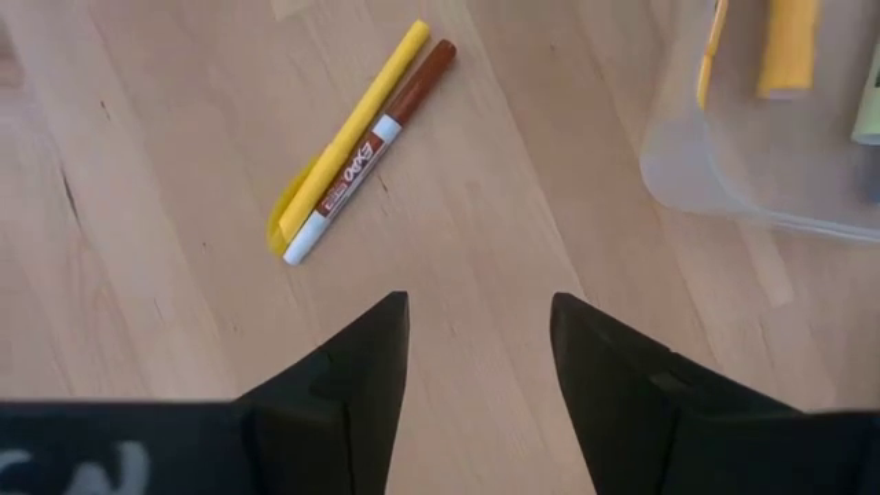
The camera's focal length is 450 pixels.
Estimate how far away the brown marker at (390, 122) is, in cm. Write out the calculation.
Actual span: about 13.7 cm
Opposite edges: (285, 261), (451, 43)
Apparent span = sqrt((451 - 285)^2 + (261 - 43)^2) = 274 px
Distance from the camera = focal length * actual span / apparent span = 450 * 13.7 / 274 = 22.5 cm
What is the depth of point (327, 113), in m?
0.231
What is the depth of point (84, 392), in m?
0.244
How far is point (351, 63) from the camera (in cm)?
23.0
